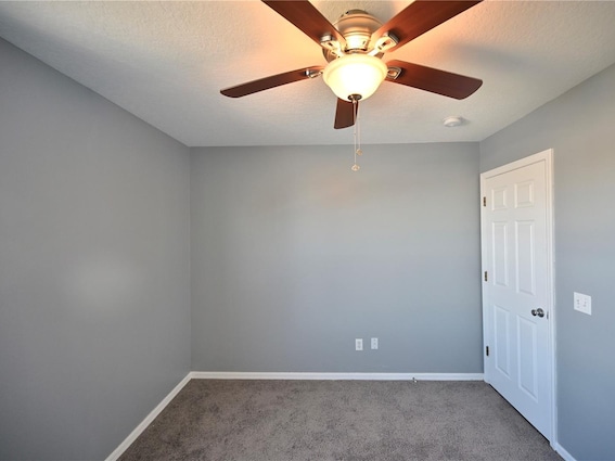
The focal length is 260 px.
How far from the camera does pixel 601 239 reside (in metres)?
1.45

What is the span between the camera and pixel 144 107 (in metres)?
1.99

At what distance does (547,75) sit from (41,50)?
271 cm

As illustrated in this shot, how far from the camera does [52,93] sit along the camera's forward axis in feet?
5.04

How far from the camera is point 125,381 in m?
2.03

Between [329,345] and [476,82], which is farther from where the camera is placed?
[329,345]

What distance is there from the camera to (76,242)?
5.46 ft

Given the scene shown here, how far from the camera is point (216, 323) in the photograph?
289 centimetres

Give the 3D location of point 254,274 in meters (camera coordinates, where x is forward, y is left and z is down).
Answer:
(2.86, 0.56, 0.48)

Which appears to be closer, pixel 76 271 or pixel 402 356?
pixel 76 271

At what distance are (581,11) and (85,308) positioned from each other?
2.94 metres

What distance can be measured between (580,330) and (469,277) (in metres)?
1.07

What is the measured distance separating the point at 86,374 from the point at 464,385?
3131 millimetres

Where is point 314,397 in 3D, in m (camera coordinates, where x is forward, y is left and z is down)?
(2.48, -0.07, 1.57)

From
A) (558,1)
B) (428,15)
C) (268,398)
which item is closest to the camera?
(428,15)

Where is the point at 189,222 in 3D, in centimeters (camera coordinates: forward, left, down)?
(292, 126, -8)

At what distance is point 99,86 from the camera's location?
1708 mm

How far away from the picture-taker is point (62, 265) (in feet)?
5.18

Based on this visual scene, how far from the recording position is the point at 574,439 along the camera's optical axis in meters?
1.63

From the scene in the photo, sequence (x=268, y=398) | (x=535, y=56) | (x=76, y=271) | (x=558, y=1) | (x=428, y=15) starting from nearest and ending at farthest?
(x=428, y=15) < (x=558, y=1) < (x=535, y=56) < (x=76, y=271) < (x=268, y=398)

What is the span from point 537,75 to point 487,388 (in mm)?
2677

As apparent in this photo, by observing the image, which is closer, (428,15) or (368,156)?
(428,15)

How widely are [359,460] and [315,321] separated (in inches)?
47.7
